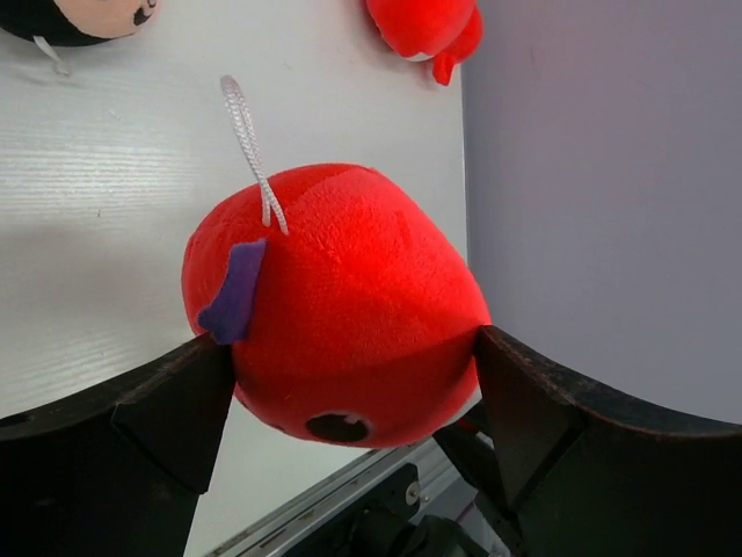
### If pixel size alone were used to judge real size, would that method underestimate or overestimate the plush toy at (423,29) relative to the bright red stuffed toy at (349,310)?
Underestimate

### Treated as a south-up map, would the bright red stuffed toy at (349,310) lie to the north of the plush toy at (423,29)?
Yes

